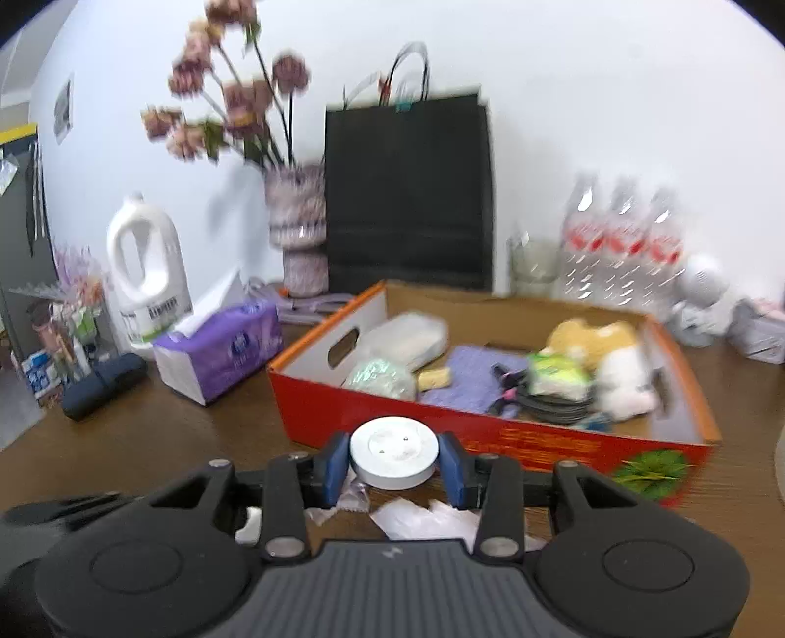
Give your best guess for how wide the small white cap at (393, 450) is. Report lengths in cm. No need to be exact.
around 3 cm
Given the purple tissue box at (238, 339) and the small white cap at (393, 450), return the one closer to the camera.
the small white cap
